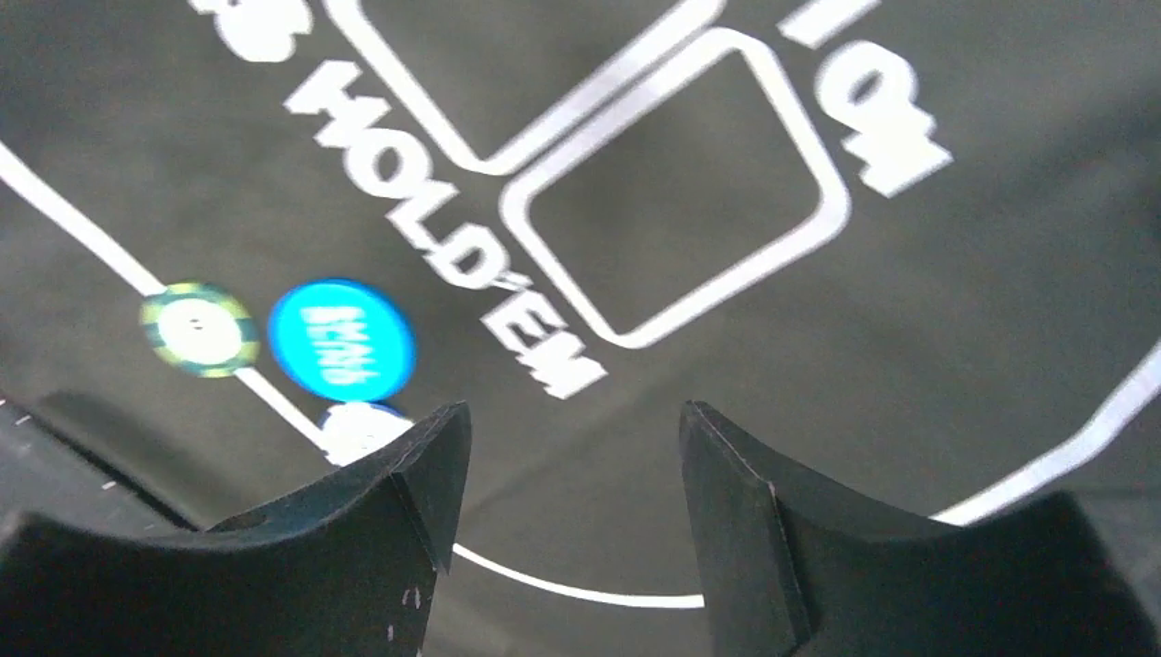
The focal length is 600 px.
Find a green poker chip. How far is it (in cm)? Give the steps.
Pixel: (199, 327)
Edge pixels: (178, 284), (224, 376)
Span in pixels = √((224 − 178)² + (376 − 284)²) = 103 px
Actual span ≈ 3.9 cm
Depth = focal length × actual span / span in pixels = 600 × 3.9 / 103 = 22.7 cm
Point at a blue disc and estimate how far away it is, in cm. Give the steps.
Pixel: (340, 331)
Edge pixels: (270, 340), (414, 340)
Span in pixels = 414 − 270 = 144 px
Actual span ≈ 5.5 cm
Depth = focal length × actual span / span in pixels = 600 × 5.5 / 144 = 22.9 cm
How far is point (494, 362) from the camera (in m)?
0.23
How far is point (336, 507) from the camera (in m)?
0.08
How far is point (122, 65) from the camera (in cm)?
18.2
